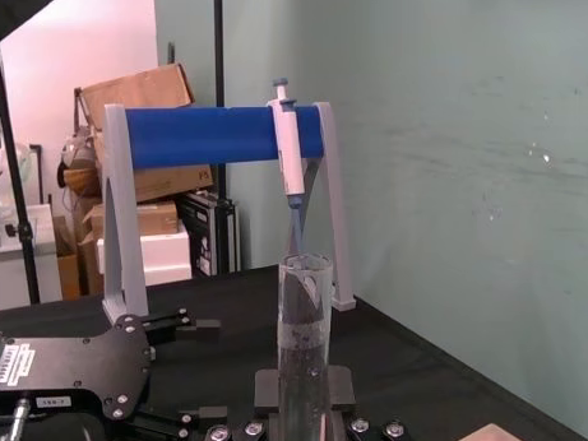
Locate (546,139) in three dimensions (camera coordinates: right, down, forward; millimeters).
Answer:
(372, -120, 749)

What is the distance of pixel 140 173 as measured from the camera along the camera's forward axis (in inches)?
69.84

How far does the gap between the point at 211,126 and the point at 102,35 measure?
2.11 meters

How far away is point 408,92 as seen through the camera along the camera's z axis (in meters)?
0.99

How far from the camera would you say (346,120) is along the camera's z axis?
117.7 centimetres

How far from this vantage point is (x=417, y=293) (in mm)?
1047

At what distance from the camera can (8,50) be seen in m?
2.22

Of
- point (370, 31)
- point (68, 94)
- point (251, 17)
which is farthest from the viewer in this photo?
point (68, 94)

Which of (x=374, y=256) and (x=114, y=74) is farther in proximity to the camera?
(x=114, y=74)

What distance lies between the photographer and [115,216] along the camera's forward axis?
0.54m

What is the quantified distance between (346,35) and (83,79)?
171.1 centimetres

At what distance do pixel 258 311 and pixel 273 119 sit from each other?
258 millimetres

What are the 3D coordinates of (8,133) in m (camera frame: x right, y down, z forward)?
(-0.592, -0.181, 1.006)

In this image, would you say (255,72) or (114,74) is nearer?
(255,72)

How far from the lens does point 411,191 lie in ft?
3.34

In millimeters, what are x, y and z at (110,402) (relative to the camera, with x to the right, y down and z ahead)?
(-113, 111, 305)

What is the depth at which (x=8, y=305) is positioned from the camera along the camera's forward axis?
3.683 feet

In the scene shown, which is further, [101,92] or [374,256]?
[101,92]

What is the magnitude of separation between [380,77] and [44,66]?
1.89 m

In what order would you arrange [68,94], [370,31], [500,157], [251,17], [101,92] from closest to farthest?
1. [500,157]
2. [370,31]
3. [251,17]
4. [101,92]
5. [68,94]

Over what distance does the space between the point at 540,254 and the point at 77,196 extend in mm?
1835

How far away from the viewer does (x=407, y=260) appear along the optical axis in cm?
106.0

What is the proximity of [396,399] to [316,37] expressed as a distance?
0.97 metres
